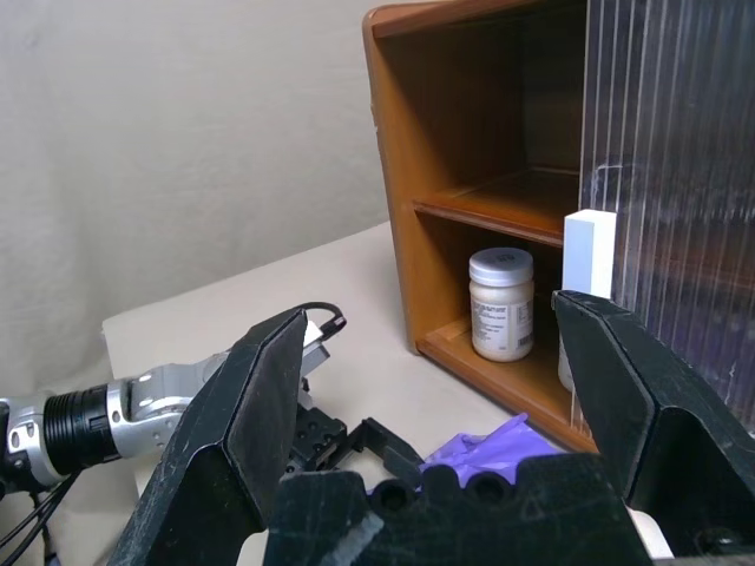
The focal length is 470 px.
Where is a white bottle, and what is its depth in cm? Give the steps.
Pixel: (501, 288)
Edges: (501, 248), (501, 361)
Apparent size = 361 - 248 = 113 px
Real size ≈ 11.1 cm
Distance = focal length · real size / apparent size = 470 · 11.1 / 113 = 46.2 cm
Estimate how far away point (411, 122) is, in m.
0.436
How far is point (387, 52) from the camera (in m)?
0.404
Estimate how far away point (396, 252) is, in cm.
47.7
